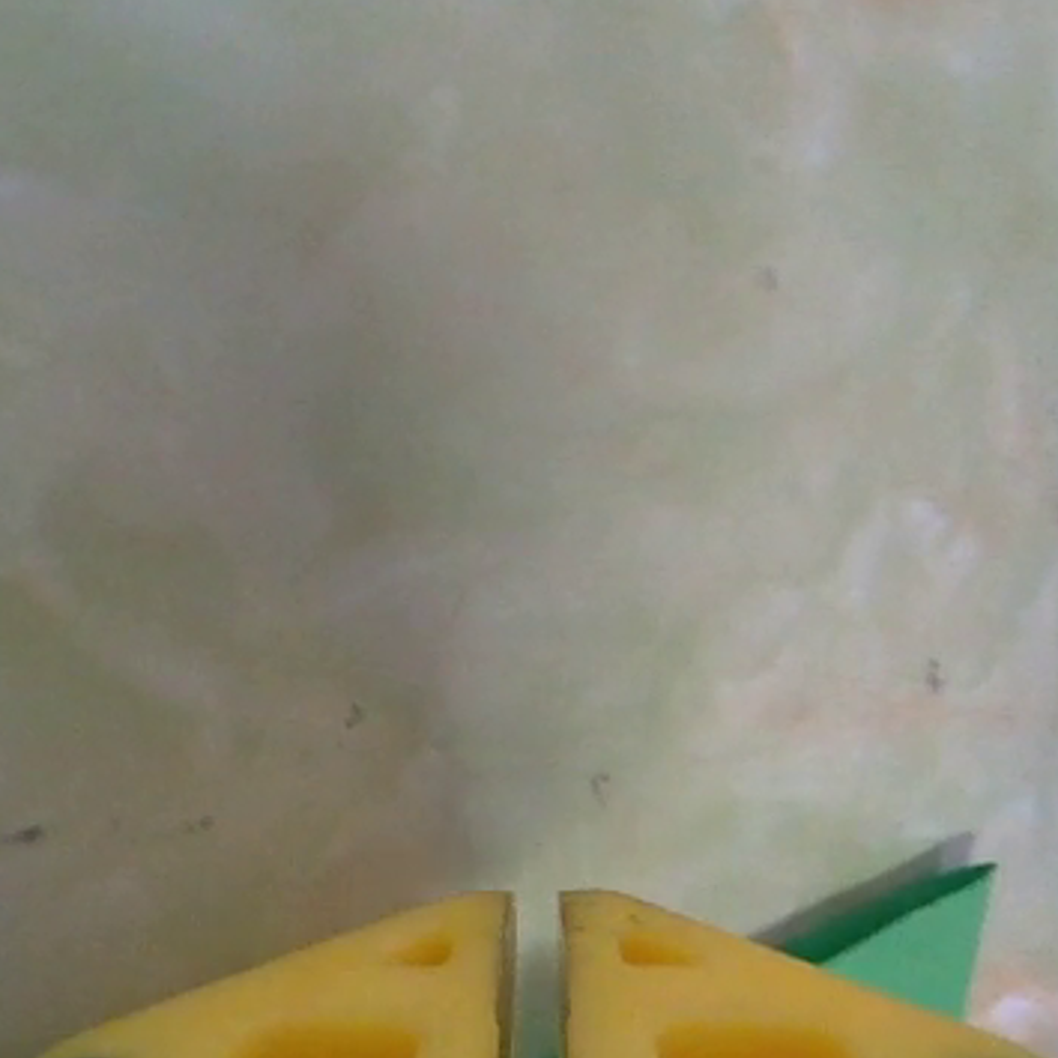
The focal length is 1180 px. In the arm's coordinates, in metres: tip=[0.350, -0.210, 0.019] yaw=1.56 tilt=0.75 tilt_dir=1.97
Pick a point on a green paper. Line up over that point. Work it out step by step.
Green paper: pixel (913, 942)
Spot straight below the gripper: (492, 845)
Offset right in the picture ≈ 0.063 m
Offset up in the picture ≈ -0.034 m
Picture right, in the arm's axes = (cos(yaw), sin(yaw)) = (cos(1.56), sin(1.56)) = (0.011, 1.000)
Picture up, in the arm's axes = (-sin(yaw), cos(yaw)) = (-1.000, 0.011)
Move = offset right × picture right + offset up × picture up = 0.063 × (0.011, 1.000) + (-0.034) × (-1.000, 0.011) = (0.035, 0.063) m
Goal = tip + move = (0.350, -0.210) + (0.035, 0.063) = (0.385, -0.147) m
Distance to move = √(0.035² + 0.063²) = 0.072 m
Lined up before the move (within 0.02 m)? 0.072 ≥ 0.02, so no
